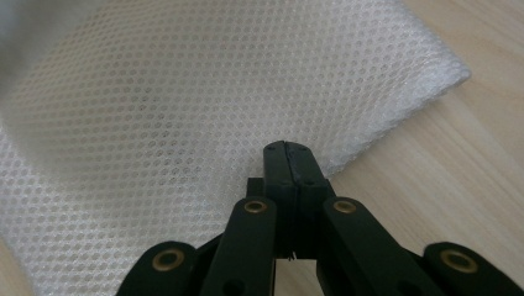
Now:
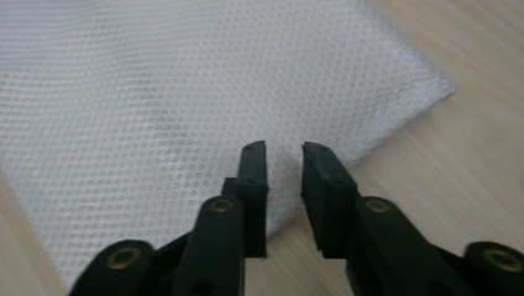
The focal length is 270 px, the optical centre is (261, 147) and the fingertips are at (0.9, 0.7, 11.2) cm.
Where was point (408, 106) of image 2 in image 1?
[508, 136]
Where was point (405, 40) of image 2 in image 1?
[487, 49]
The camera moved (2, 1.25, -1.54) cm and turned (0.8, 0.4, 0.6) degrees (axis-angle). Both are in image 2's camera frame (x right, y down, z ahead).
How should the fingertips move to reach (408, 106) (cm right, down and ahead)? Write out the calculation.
In image 1: (508, 136)
Lens distortion: small
Corrected for the turn = (508, 136) rotated by (-0.8, -0.4, -0.6) degrees = (504, 137)
Parallax in x = 504 - 408 = 96 px
Pixels from centre = 504 - 261 = 243 px
Depth = (focal length × move right - pixels from centre × move ahead) / parallax = (270 × 2 - 243 × (-1.54)) / 96 = (540 - (-374.22)) / 96 = 914.22 / 96 = 9.5 cm
Right of the camera = (x - centre x) × depth / focal length = (408 - 261) × 9.5 / 270 = 5.2 cm
Down from the camera = (y - centre y) × depth / focal length = (106 - 147) × 9.5 / 270 = -1.4 cm
Offset = (right, down, depth) - fingertips = (5.2, -1.4, 9.5) - (0.9, 0.7, 11.2) = (4.3, -2.1, -1.7) cm
Would the fingertips close on that exact spot? no
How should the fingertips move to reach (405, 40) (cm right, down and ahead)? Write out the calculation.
In image 1: (487, 49)
Lens distortion: small
Corrected for the turn = (487, 49) rotated by (-0.8, -0.4, -0.6) degrees = (482, 51)
Parallax in x = 482 - 405 = 77 px
Pixels from centre = 482 - 261 = 221 px
Depth = (focal length × move right - pixels from centre × move ahead) / parallax = (270 × 2 - 221 × (-1.54)) / 77 = (540 - (-340.34)) / 77 = 880.34 / 77 = 11.4 cm
Right of the camera = (x - centre x) × depth / focal length = (405 - 261) × 11.4 / 270 = 6.1 cm
Down from the camera = (y - centre y) × depth / focal length = (40 - 147) × 11.4 / 270 = -4.5 cm
Offset = (right, down, depth) - fingertips = (6.1, -4.5, 11.4) - (0.9, 0.7, 11.2) = (5.2, -5.2, 0.2) cm
Would the fingertips close on that exact spot? no
